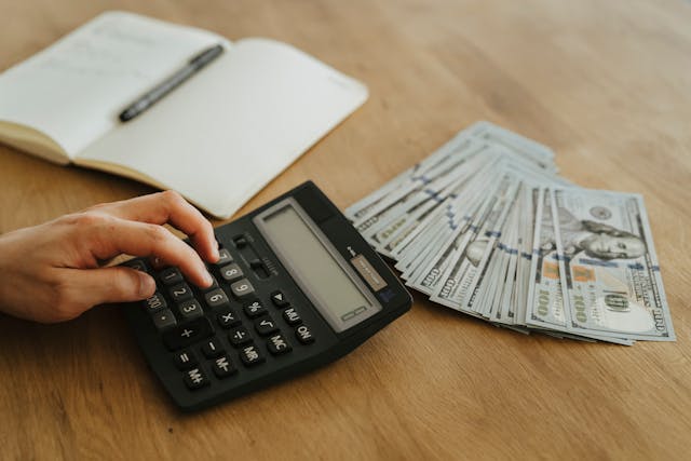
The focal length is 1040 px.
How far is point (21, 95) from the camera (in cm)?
74.0
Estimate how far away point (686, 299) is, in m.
0.63
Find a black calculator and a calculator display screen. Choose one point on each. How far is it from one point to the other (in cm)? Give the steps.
Black calculator: pixel (267, 302), depth ≈ 60.0 cm
Calculator display screen: pixel (316, 266), depth ≈ 61.7 cm
Gap in the image plane ≈ 3.5 cm
Depth gap = 61.7 − 60.0 = 1.7 cm
Distance = √(gap in the image plane² + depth gap²) = √(3.5² + 1.7²) = 3.9 cm
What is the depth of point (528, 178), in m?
0.71
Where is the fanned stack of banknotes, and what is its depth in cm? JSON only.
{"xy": [520, 242], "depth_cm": 66.3}
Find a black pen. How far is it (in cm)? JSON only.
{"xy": [171, 82], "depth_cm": 75.8}
